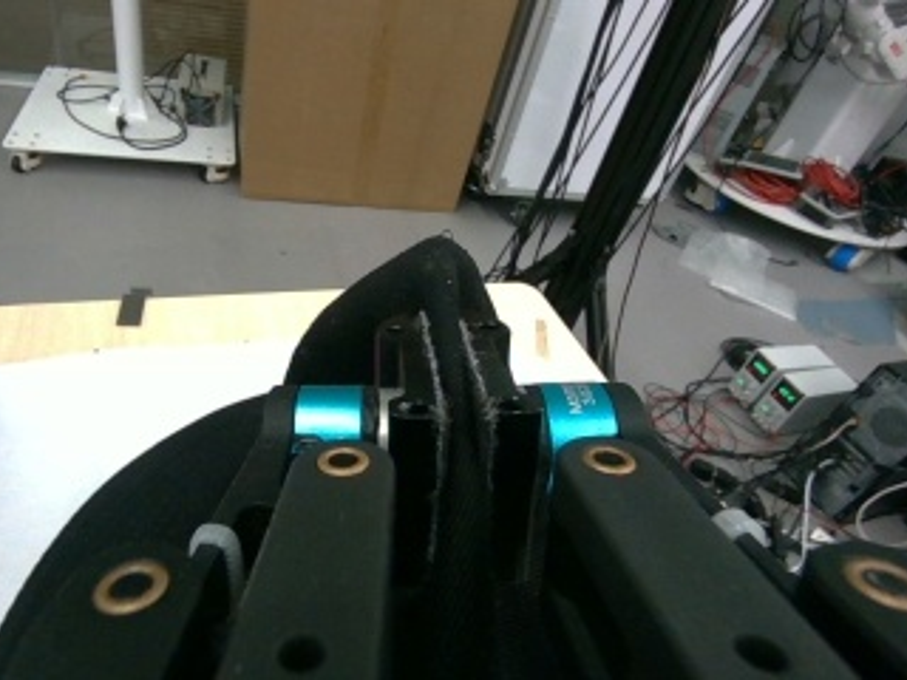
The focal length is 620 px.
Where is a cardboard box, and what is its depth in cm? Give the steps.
Pixel: (372, 69)
Endpoints: (242, 104), (486, 104)
Apparent size = 486 − 242 = 244 px
True size ≈ 74.1 cm
Distance from the camera = focal length × true size ÷ apparent size = 620 × 74.1 ÷ 244 = 188.3 cm
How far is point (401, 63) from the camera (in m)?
1.78
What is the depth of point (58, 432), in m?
0.44
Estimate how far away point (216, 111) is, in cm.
209.6
